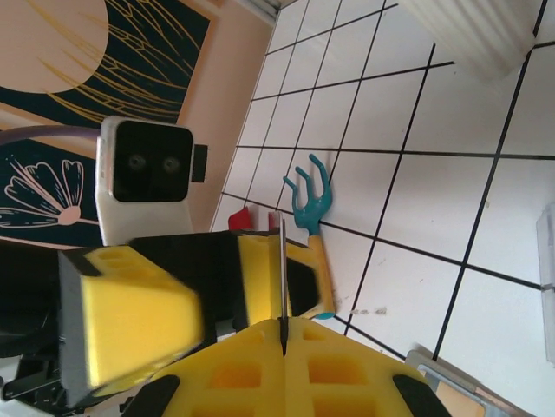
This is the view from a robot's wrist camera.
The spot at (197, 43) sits 27.9 inches from the camera.
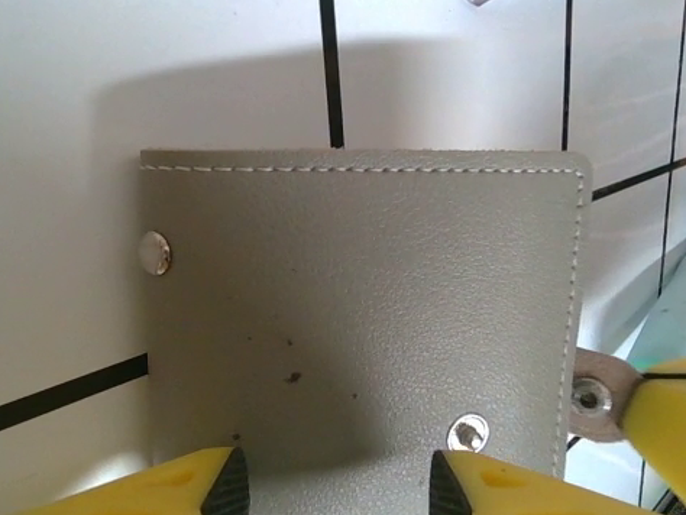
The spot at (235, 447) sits 3.5 inches from the camera.
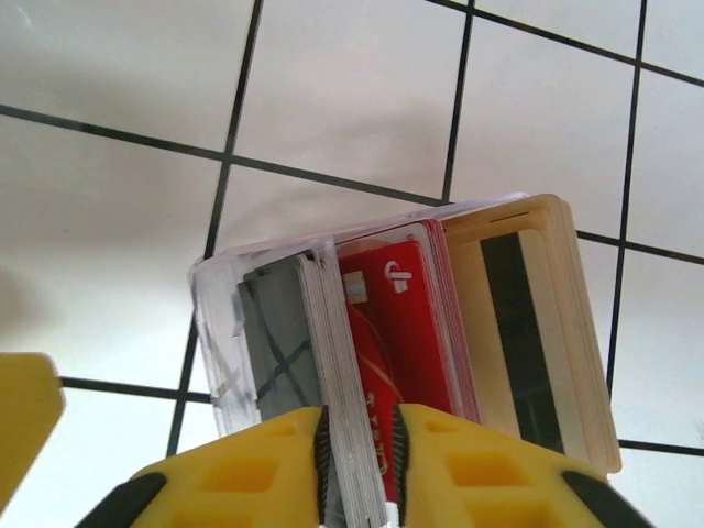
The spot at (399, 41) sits 8.1 inches from the camera.
